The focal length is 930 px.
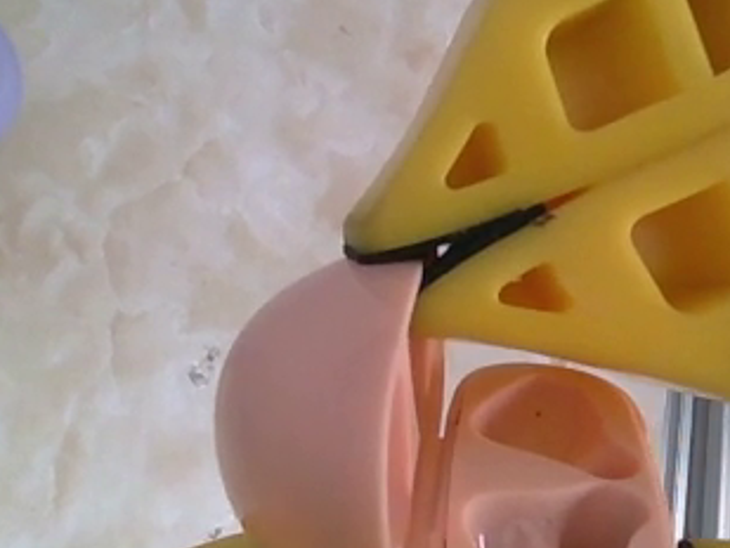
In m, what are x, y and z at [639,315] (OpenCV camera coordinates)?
(0.025, 0.004, 0.082)

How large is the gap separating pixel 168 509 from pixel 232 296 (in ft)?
0.229

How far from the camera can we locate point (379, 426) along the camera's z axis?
73 millimetres

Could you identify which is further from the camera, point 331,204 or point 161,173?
point 331,204

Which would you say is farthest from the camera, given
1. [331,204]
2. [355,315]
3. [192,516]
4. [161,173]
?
[331,204]

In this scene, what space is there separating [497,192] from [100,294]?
22.2 centimetres

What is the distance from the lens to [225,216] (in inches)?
12.50

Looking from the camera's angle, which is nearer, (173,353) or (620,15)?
(620,15)

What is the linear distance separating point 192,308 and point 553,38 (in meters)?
0.230

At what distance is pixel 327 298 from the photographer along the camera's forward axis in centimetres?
8.4

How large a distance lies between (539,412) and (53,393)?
205mm

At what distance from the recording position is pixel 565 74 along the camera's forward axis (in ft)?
0.300

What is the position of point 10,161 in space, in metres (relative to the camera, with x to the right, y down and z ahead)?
(-0.102, -0.033, 0.283)

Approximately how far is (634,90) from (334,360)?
3.8cm

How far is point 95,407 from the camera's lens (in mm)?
277

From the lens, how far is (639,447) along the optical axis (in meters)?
0.088

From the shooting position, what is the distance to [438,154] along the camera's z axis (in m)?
0.085

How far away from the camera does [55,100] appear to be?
0.968 ft

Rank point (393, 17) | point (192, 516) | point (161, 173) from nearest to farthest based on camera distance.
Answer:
point (192, 516)
point (161, 173)
point (393, 17)

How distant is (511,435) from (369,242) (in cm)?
2.6

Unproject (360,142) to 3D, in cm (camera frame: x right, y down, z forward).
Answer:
(-0.1, -5.1, 36.0)

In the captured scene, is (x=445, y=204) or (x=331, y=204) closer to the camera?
(x=445, y=204)

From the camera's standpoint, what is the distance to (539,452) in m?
0.094
